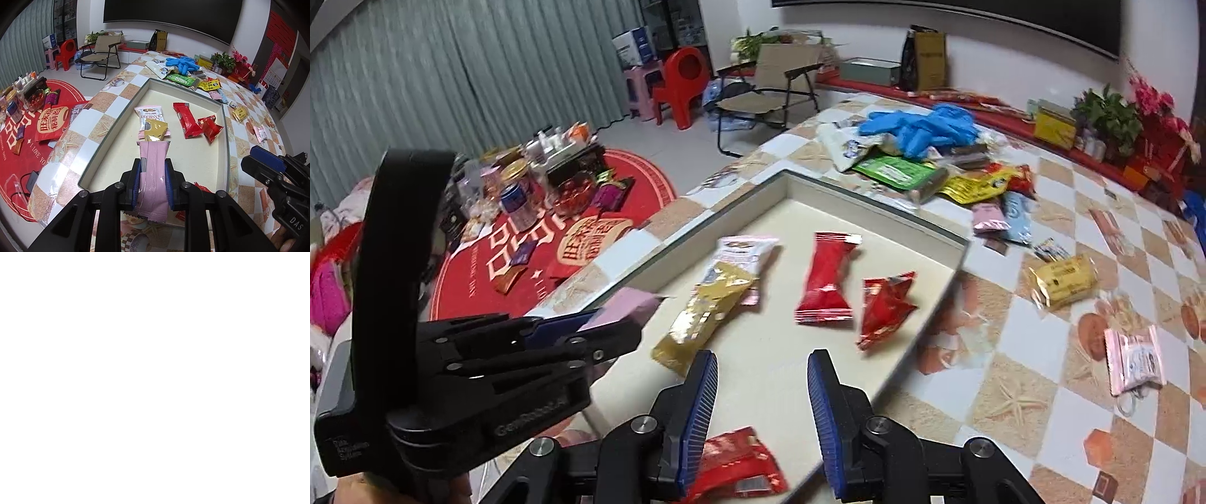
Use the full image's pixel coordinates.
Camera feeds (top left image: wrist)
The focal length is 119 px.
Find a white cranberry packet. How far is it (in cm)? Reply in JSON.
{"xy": [150, 114], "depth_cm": 22.3}
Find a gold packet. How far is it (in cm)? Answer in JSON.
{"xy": [156, 131], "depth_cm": 20.0}
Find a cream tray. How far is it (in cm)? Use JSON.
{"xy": [203, 155], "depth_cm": 20.9}
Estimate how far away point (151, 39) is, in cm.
113.3
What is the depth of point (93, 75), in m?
1.318
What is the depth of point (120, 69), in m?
1.438
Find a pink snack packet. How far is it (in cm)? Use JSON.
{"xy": [154, 178], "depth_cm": 10.0}
